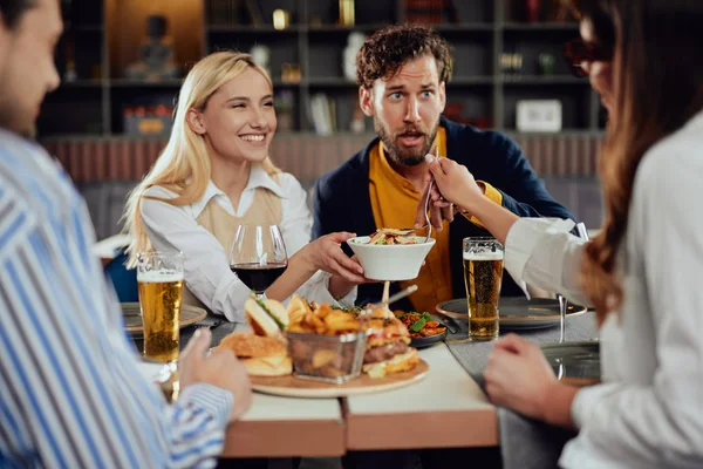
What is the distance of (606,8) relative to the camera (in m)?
0.96

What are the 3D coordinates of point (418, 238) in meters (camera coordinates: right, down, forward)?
(0.14, 0.01, 1.55)

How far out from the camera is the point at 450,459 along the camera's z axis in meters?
1.74

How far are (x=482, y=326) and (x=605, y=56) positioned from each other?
0.67 meters

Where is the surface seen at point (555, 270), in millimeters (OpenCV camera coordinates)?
(344, 60, 1291)

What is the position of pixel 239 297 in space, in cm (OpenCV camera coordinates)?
(-27, 15, 184)

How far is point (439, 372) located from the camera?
1270mm

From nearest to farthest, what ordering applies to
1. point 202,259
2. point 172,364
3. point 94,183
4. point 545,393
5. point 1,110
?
point 1,110 → point 545,393 → point 172,364 → point 202,259 → point 94,183

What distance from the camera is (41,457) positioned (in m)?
0.77

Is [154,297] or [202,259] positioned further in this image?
[202,259]

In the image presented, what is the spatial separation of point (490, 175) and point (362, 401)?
4.72 ft

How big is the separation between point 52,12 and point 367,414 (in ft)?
2.08

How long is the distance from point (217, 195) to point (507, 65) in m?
4.25

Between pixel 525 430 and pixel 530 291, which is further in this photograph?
pixel 530 291

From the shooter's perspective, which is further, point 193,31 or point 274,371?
point 193,31

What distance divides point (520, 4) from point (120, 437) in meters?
5.82

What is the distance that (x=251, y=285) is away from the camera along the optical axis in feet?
5.22

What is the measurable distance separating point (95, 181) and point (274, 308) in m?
4.81

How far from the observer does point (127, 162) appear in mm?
5742

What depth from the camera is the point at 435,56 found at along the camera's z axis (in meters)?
2.47

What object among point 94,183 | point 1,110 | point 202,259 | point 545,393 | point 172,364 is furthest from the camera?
point 94,183

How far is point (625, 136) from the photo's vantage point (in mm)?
938

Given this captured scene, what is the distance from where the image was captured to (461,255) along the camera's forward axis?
7.63 feet
